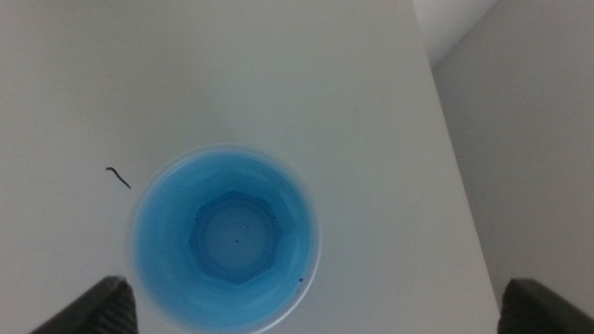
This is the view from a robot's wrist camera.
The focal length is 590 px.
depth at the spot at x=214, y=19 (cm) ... 32
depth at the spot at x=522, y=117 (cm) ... 54
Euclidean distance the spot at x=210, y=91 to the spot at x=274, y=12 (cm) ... 6
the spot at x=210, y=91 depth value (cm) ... 32
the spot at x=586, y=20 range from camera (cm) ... 42
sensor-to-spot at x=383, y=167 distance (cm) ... 32
